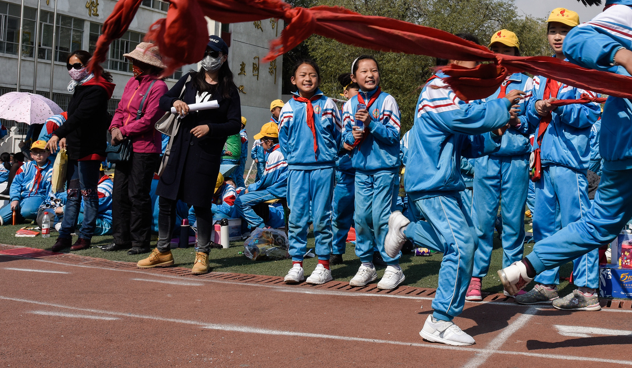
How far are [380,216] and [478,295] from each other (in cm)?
141

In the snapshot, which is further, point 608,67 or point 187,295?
point 187,295

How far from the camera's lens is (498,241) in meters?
10.9

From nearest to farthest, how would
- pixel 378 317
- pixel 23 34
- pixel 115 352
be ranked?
1. pixel 115 352
2. pixel 378 317
3. pixel 23 34

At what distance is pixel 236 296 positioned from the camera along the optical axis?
6.49 m

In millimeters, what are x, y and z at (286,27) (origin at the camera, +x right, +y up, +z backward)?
(-106, 565, -2569)

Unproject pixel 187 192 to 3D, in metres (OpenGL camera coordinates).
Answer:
(-1.35, -0.09, -7.65)

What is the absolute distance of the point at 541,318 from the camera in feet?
18.6

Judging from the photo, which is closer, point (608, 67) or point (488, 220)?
point (608, 67)

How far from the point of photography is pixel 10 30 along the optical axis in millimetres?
31665

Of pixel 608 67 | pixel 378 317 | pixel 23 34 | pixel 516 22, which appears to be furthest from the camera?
pixel 516 22

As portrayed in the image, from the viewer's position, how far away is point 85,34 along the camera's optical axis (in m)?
34.7

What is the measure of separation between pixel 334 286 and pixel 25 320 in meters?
2.91

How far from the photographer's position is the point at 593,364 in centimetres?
431

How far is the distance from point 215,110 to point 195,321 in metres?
2.84

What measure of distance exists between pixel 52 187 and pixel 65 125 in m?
1.57

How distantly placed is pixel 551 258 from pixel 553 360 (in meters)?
0.63

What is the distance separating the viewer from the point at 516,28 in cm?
4192

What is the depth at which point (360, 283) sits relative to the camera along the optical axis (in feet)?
23.6

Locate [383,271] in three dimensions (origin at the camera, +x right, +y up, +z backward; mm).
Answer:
(770, -993, -8207)

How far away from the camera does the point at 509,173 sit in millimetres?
6476

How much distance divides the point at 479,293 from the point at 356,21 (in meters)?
4.20

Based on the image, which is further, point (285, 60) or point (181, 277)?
point (285, 60)
